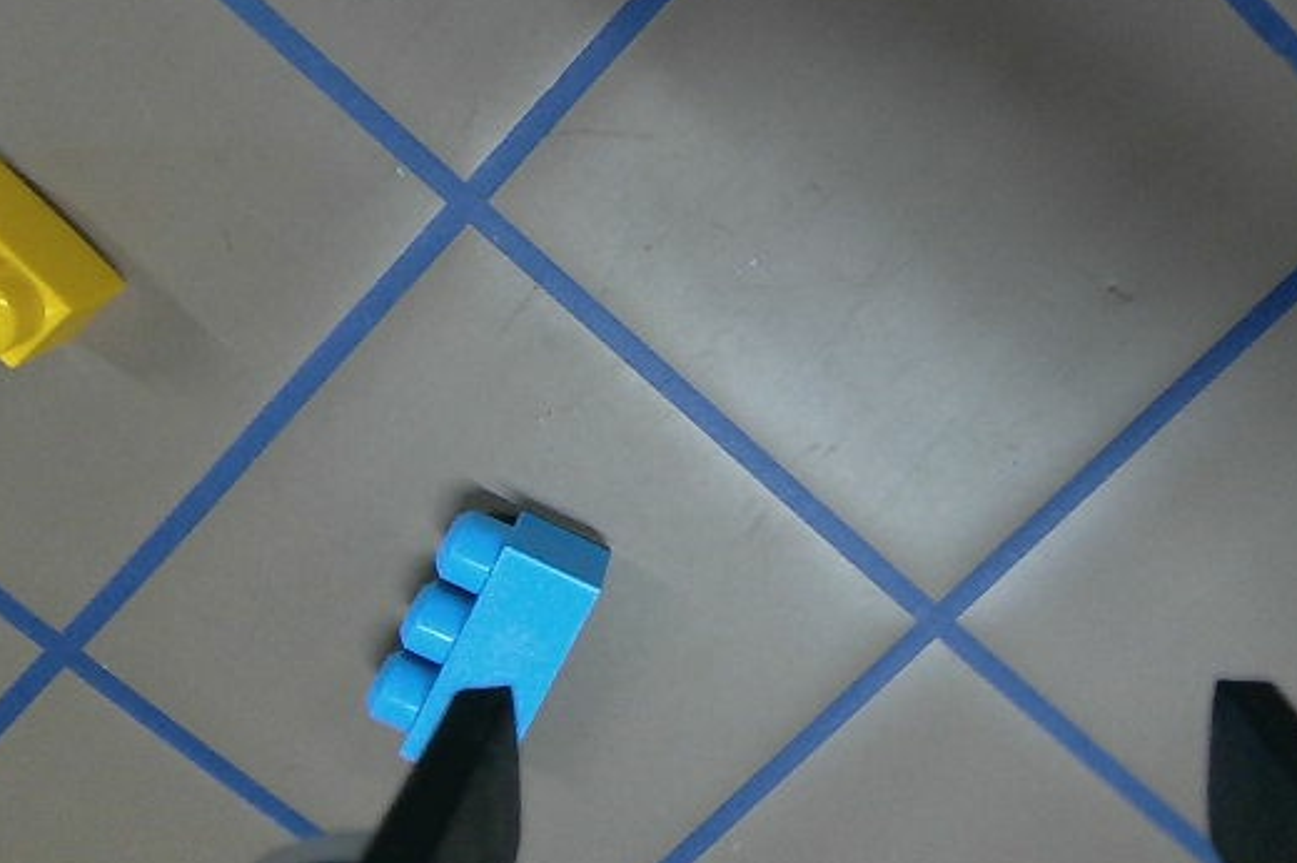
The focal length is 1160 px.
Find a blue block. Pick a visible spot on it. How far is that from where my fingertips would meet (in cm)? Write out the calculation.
Where the fingertips would meet: pixel (869, 701), depth ≈ 16.0 cm
Blue block: pixel (510, 604), depth ≈ 40.4 cm
Forward = object depth - fingertip depth = 40.4 - 16.0 = 24.4 cm
Right of the fingertips ≈ -10.7 cm
Down from the fingertips ≈ 5.4 cm
Straight-line distance = √(forward² + right² + down²) = √(24.4² + (-10.7)² + 5.4²) = 27.2 cm
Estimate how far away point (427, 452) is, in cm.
42.5
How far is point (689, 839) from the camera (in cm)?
46.5
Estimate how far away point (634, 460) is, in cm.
42.8
